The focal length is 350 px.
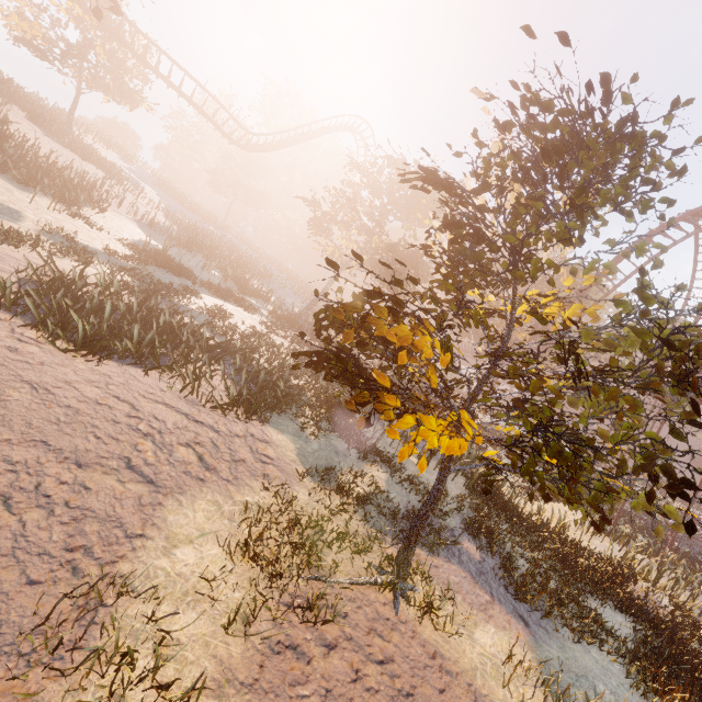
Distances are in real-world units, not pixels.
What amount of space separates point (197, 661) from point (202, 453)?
3517 mm

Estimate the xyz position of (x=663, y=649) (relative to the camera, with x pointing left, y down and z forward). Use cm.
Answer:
(-758, 726, 852)

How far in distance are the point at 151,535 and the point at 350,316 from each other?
4.05 meters

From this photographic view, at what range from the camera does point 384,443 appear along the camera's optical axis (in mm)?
12609

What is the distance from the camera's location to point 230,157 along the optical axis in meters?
48.3

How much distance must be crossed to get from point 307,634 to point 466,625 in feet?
10.0

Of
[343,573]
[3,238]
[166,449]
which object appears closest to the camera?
[343,573]

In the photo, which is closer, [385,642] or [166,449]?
[385,642]

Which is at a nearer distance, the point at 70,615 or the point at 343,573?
the point at 70,615

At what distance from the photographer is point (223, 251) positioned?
28.5 meters

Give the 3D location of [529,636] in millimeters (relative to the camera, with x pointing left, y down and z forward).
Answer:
(-3227, 5174, 6355)

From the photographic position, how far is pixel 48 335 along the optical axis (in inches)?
269

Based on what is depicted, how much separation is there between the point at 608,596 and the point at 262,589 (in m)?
11.3

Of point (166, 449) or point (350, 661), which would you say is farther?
point (166, 449)

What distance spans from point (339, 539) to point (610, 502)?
440 centimetres

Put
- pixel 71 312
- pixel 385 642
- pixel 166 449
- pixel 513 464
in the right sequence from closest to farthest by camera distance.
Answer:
pixel 513 464
pixel 385 642
pixel 166 449
pixel 71 312

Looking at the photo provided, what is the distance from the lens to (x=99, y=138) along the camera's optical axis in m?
42.0

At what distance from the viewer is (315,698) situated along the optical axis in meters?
3.92

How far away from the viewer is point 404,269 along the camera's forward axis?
2441 centimetres

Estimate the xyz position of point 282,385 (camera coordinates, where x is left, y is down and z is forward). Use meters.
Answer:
(2.12, 1.07, 10.84)

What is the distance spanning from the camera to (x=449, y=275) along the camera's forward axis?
5156 millimetres

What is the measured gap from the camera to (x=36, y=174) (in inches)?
706

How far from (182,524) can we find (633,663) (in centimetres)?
993
